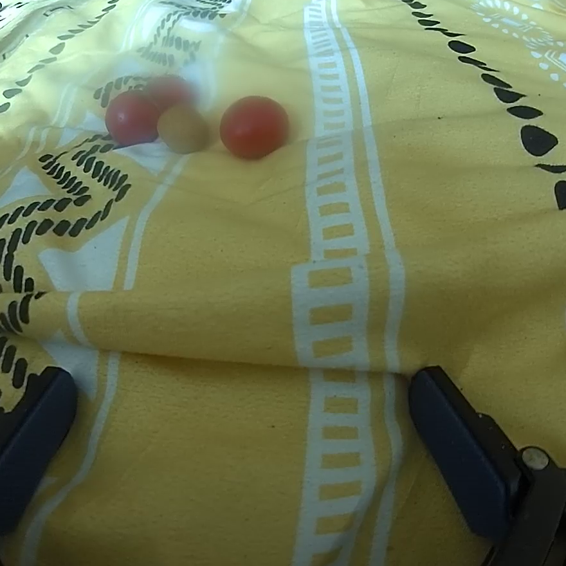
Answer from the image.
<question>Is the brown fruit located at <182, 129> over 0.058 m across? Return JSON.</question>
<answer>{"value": false}</answer>
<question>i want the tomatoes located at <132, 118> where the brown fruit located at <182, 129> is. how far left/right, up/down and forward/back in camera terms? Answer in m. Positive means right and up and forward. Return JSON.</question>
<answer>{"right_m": 0.027, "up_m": -0.012, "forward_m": -0.013}</answer>
